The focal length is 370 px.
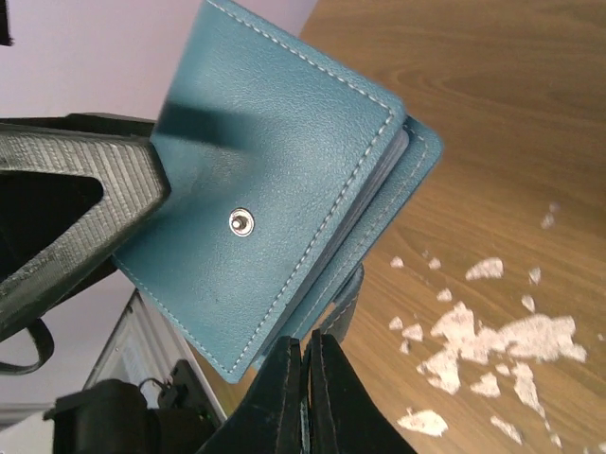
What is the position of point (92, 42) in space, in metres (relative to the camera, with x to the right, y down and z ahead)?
(-0.268, -0.236, 0.463)

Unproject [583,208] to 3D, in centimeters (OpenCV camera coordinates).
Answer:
(18.3, -1.3, 24.1)

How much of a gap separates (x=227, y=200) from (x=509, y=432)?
236 millimetres

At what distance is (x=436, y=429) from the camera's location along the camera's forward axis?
0.258 meters

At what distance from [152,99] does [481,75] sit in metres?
0.429

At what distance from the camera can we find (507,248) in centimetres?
26.5

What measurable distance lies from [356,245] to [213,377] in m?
0.391

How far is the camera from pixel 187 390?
0.455 metres

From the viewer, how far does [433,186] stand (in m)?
0.322

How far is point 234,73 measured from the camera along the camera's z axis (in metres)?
0.102

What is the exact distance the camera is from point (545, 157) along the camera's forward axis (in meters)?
0.266

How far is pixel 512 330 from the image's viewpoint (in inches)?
9.69

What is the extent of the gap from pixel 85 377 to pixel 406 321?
0.630 m

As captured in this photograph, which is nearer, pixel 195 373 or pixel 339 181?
pixel 339 181

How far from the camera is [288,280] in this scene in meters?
0.106

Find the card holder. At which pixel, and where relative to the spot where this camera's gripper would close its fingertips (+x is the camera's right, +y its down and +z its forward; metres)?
(276, 170), offset (-0.008, -0.049, 0.005)

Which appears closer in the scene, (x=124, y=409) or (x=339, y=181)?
(x=339, y=181)

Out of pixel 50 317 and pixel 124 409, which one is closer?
pixel 124 409
